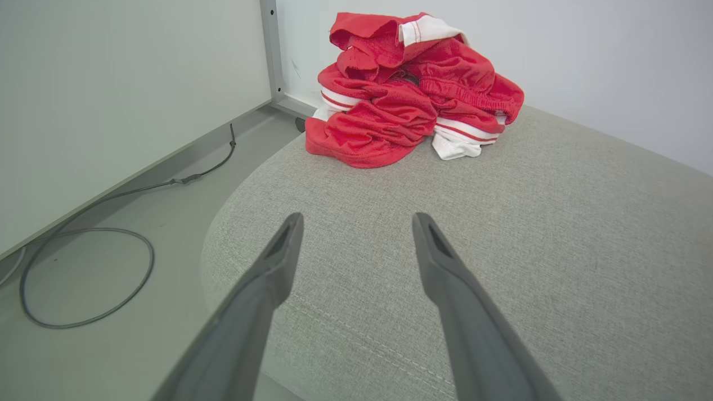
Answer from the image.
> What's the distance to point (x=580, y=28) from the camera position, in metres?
Maybe 0.472 metres.
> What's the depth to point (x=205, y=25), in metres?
I'd estimate 0.582 metres.
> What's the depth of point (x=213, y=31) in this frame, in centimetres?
Roughly 60.6 centimetres from the viewpoint.
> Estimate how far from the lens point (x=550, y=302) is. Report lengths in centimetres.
21.4 centimetres from the camera.
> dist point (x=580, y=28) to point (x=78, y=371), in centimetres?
Roughly 102.7 centimetres.
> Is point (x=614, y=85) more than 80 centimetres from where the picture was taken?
no
